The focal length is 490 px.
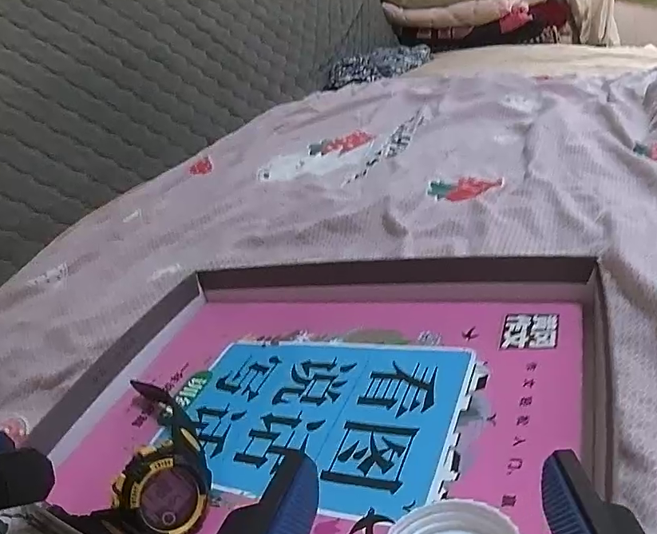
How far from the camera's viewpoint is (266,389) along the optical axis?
278 mm

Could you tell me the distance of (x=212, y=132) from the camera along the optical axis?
106.0cm

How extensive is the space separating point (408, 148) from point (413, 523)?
515 millimetres

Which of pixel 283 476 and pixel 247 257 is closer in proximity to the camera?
pixel 283 476

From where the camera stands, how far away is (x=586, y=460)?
16.6 cm

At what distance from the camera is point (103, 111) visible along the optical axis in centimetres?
83.6

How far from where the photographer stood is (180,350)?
347mm

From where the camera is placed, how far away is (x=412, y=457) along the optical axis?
0.665 ft

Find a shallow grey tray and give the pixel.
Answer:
[598,352]

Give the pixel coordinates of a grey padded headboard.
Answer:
[38,95]

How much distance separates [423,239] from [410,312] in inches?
4.19

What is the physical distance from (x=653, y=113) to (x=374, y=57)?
3.563 feet

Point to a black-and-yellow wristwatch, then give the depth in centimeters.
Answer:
[159,495], 18.5 centimeters

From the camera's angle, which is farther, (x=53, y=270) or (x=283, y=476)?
(x=53, y=270)

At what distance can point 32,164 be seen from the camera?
71.7cm

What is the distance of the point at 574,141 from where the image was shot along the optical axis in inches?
20.00

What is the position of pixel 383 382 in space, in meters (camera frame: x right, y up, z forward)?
(0.029, -0.061, 0.254)

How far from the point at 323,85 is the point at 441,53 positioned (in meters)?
0.560

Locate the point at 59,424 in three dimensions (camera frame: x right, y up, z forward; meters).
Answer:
(-0.180, -0.092, 0.273)

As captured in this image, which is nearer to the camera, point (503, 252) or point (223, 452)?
point (223, 452)
